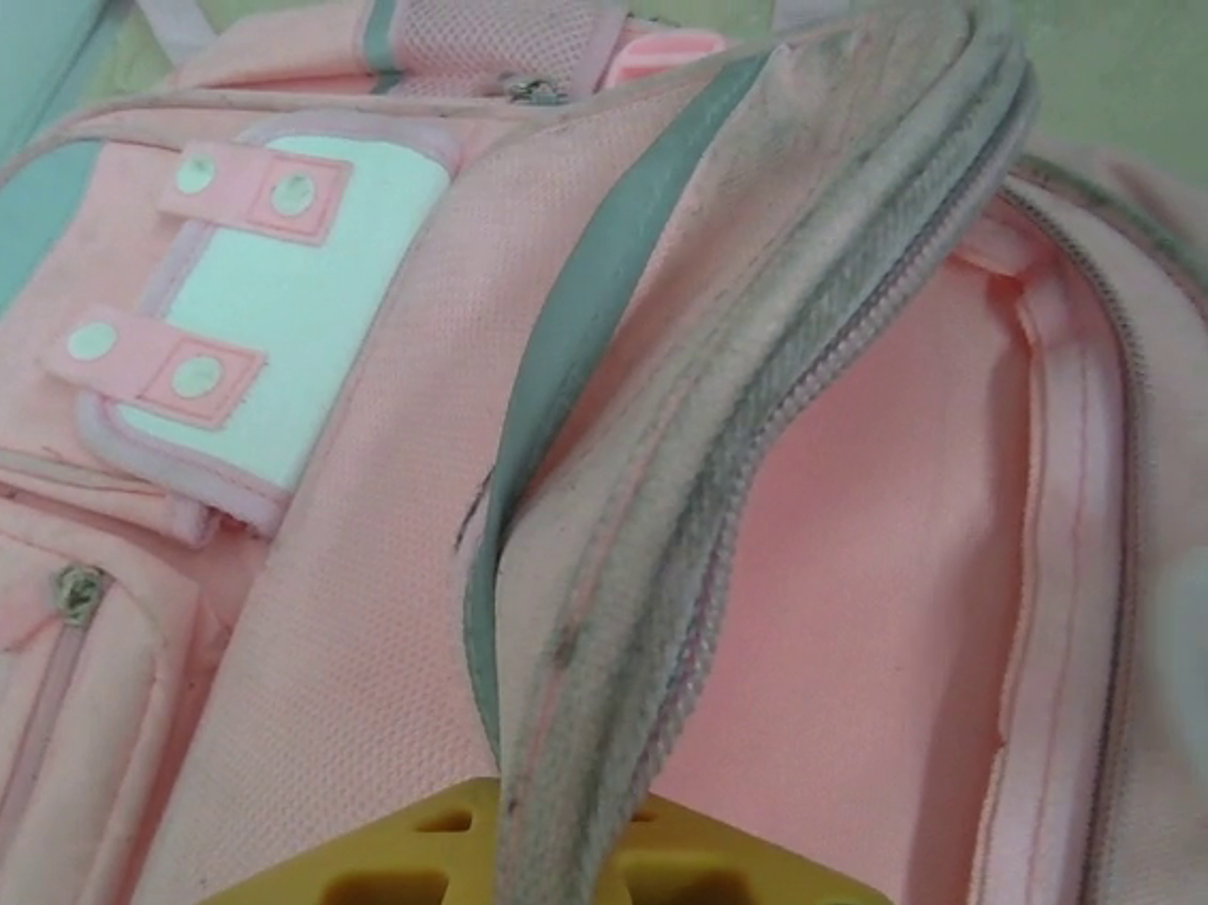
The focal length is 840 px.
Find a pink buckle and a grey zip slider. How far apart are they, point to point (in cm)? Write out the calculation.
Pink buckle: pixel (137, 361), depth ~ 21.5 cm
Grey zip slider: pixel (82, 585), depth ~ 20.0 cm
Gap in the image plane ~ 5.7 cm
Depth gap = 21.5 - 20.0 = 1.5 cm
Straight-line distance = sqrt(gap in the image plane**2 + depth gap**2) = sqrt(5.7**2 + 1.5**2) = 5.9 cm
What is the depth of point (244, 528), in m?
0.204
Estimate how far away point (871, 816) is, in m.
0.149
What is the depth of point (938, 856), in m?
0.145
